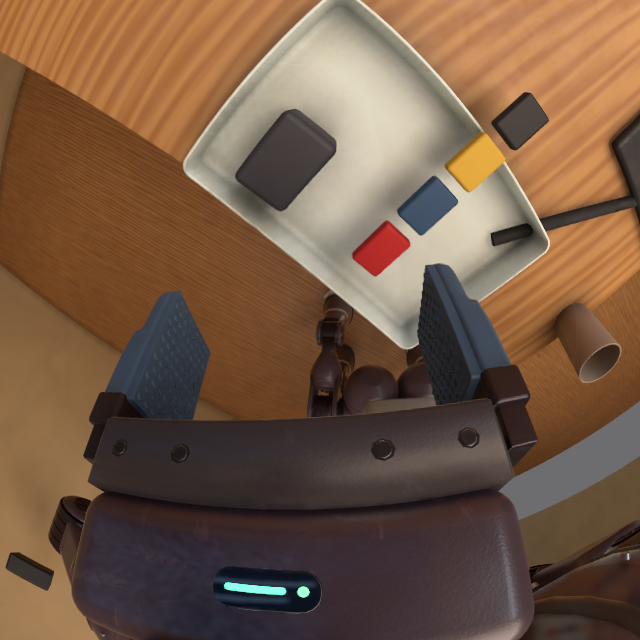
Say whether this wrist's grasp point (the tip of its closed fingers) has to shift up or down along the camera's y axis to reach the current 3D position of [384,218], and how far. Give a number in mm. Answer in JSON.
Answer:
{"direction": "up", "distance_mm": 97}

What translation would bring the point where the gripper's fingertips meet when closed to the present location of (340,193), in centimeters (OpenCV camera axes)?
(2.6, -11.7, 16.2)

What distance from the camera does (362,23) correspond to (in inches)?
7.46

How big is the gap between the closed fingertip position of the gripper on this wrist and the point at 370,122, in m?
0.213

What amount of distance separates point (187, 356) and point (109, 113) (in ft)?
0.989

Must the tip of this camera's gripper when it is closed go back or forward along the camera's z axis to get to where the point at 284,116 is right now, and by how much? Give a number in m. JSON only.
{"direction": "forward", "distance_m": 0.074}

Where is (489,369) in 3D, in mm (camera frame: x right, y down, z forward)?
(43, 13, 75)

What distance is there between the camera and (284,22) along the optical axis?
0.194 meters

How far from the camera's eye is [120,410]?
0.081 m

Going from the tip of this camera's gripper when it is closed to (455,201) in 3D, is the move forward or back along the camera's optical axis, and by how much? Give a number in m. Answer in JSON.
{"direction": "forward", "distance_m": 0.103}

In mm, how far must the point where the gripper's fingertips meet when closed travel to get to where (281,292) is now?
1150

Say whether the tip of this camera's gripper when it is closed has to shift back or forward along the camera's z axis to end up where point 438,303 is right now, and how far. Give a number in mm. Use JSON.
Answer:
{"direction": "back", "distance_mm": 29}

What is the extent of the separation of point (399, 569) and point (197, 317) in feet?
4.722

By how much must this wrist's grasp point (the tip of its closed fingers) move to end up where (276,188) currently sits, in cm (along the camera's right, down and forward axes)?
(-2.8, -10.1, 11.0)

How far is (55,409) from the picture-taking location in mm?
1123

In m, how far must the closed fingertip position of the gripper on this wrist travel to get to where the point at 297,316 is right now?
1.210

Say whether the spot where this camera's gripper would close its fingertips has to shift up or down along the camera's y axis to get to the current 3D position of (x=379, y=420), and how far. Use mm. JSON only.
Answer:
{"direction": "down", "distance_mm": 23}

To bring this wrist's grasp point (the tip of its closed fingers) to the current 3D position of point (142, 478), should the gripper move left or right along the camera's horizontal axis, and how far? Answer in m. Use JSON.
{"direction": "left", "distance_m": 0.033}

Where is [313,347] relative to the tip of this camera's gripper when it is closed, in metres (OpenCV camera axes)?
(-0.022, 0.125, 1.312)

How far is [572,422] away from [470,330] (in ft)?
8.663
